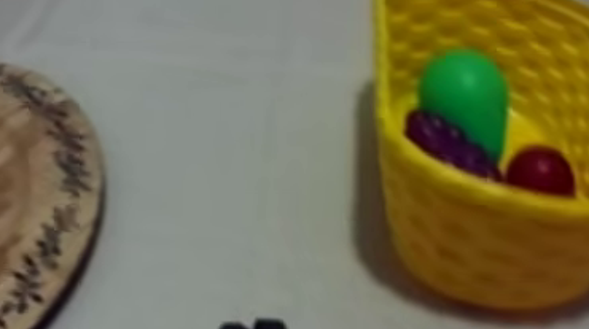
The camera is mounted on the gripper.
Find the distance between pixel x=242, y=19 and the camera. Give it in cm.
Estimated at 53.0cm.
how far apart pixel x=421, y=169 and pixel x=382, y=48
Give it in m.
That's roughly 0.089m.
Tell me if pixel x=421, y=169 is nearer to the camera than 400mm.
yes
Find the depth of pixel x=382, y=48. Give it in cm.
Depth: 32.6cm.
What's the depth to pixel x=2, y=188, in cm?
About 36.5cm from the camera.
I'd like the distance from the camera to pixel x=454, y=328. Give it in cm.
It's roughly 32.5cm from the lens.
